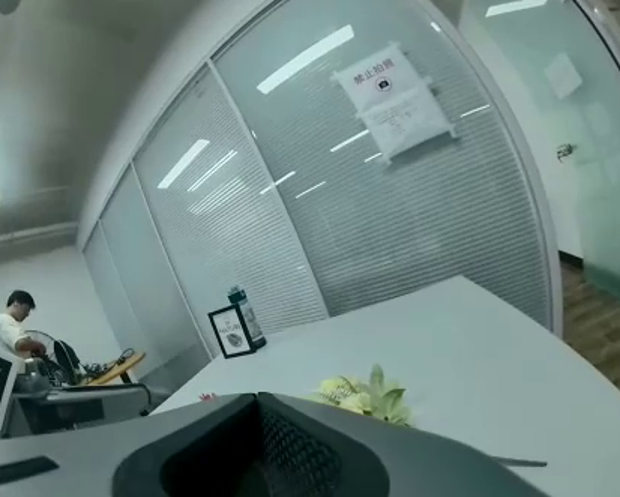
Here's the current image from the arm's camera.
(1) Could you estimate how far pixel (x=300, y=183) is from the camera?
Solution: 113.7 cm
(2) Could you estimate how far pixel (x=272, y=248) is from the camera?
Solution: 123.7 cm
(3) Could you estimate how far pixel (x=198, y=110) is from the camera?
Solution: 127.1 cm
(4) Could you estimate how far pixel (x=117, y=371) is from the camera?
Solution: 113.3 cm
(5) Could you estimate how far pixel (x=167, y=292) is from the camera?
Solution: 167.6 cm
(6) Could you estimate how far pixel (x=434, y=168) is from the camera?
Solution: 93.7 cm
